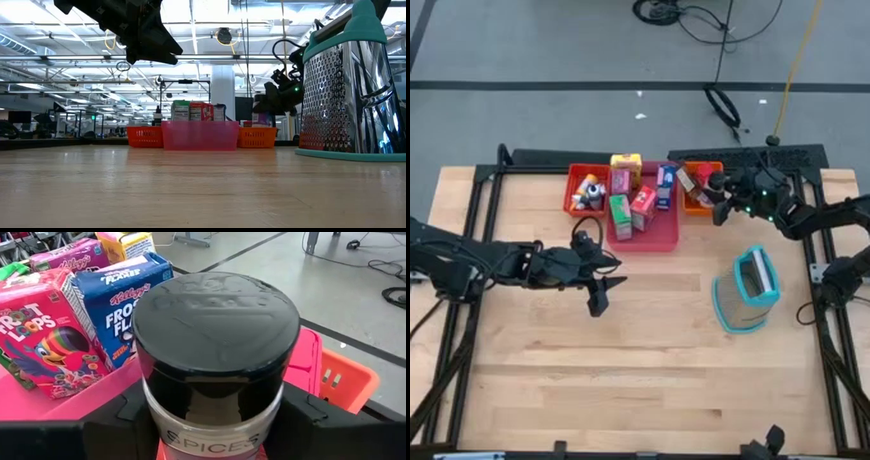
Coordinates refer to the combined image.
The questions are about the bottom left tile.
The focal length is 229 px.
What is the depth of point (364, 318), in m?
1.43
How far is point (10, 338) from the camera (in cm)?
19.1
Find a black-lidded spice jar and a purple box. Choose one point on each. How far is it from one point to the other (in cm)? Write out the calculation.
Black-lidded spice jar: at (216, 356), depth ≈ 5.5 cm
Purple box: at (73, 256), depth ≈ 23.4 cm
Offset in the image plane ≈ 14.9 cm
Depth offset = 23.4 - 5.5 = 17.9 cm
Straight-line distance = sqrt(offset in the image plane^2 + depth offset^2) = sqrt(14.9^2 + 17.9^2) = 23.3 cm
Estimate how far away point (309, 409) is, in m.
0.06
